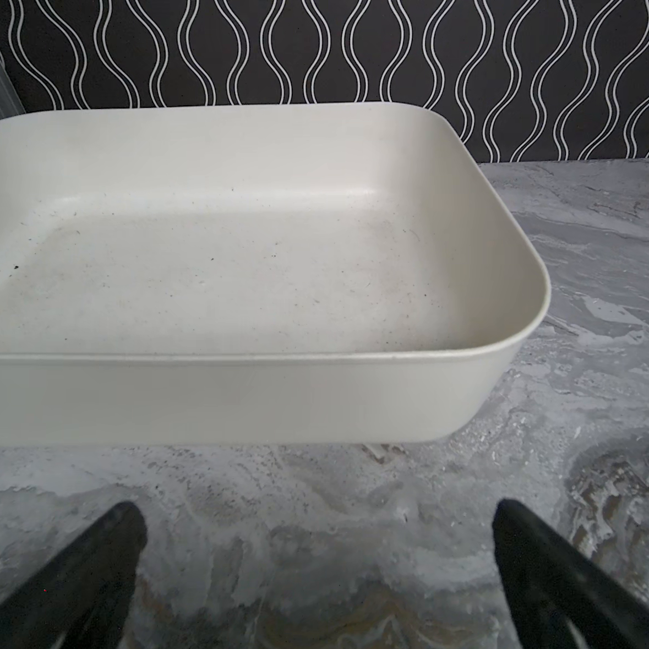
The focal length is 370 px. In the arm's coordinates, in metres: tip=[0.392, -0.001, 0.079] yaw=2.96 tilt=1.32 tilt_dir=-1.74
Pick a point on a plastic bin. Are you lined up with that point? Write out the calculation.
Plastic bin: at (199, 275)
Spot straight below the gripper: (325, 603)
Offset right in the picture: about -0.091 m
Offset up in the picture: about 0.190 m
Picture right, in the arm's axes = (cos(yaw), sin(yaw)) = (cos(2.96), sin(2.96)) = (-0.984, 0.181)
Picture up, in the arm's axes = (-sin(yaw), cos(yaw)) = (-0.181, -0.984)
Move = offset right * picture right + offset up * picture up = -0.091 * (-0.984, 0.181) + 0.190 * (-0.181, -0.984) = (0.055, -0.203) m
New position = tip + move = (0.392, -0.001) + (0.055, -0.203) = (0.447, -0.204) m
Distance to move = sqrt(0.055^2 + (-0.203)^2) = 0.210 m
Lined up (within 0.02 m)? 0.210 >= 0.02, so no
